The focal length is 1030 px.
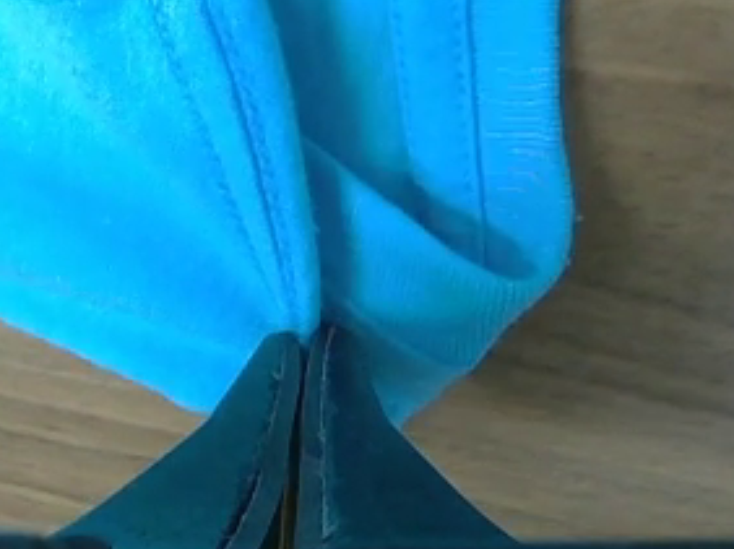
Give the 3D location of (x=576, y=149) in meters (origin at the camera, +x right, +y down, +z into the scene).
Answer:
(0.028, -0.017, 0.138)

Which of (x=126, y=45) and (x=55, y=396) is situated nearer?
(x=126, y=45)

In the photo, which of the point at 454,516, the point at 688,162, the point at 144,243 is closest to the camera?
the point at 454,516

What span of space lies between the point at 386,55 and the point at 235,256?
0.131ft

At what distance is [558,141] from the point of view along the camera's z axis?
5.38 inches

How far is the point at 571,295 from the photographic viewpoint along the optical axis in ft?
0.488

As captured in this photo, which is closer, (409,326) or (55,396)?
(409,326)

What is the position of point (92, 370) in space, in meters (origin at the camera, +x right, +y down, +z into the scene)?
(-0.047, 0.016, 0.177)

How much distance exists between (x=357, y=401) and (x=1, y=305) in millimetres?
89

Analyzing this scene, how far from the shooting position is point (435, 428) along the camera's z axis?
16.5 centimetres

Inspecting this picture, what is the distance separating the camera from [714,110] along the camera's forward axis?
132 mm

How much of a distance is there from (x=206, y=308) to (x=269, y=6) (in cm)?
5.0

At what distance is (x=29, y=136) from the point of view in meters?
0.159

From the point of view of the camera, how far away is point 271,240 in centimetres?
15.6

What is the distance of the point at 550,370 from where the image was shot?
155mm

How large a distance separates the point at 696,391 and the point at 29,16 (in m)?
0.112

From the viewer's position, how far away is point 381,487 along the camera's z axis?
0.089m

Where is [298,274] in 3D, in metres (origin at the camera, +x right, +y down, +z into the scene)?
(-0.010, 0.000, 0.155)

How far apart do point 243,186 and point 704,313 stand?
0.069 metres

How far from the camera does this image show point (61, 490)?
192mm

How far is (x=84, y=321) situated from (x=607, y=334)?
8.6 centimetres

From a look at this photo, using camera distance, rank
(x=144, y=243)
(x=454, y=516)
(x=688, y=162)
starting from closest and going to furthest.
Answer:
1. (x=454, y=516)
2. (x=688, y=162)
3. (x=144, y=243)

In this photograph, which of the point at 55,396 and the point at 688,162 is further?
the point at 55,396
